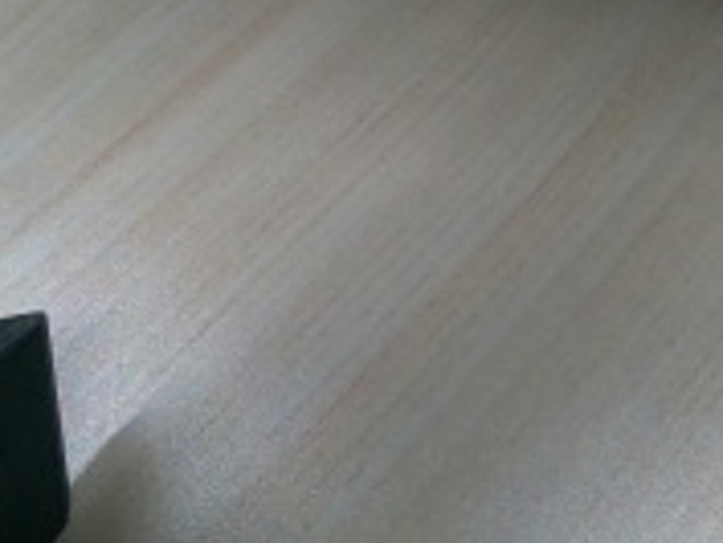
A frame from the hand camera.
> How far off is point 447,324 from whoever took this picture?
10.7 cm
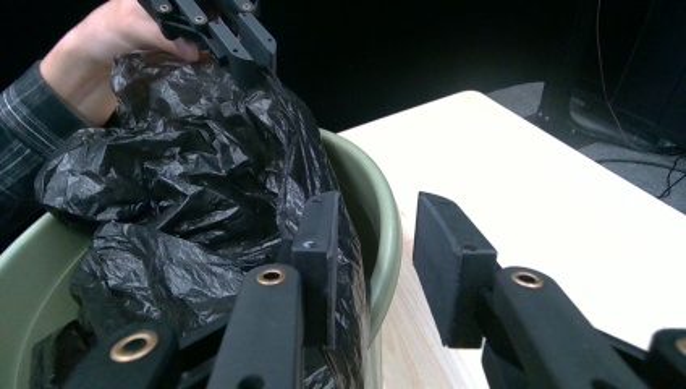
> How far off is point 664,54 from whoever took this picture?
119.4 cm
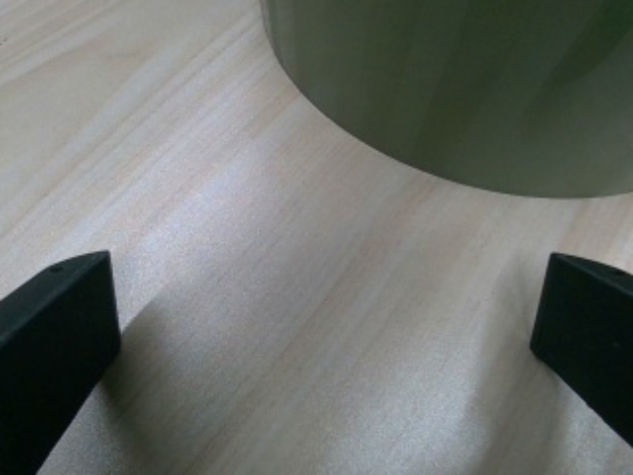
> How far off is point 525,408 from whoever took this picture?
9.5 cm
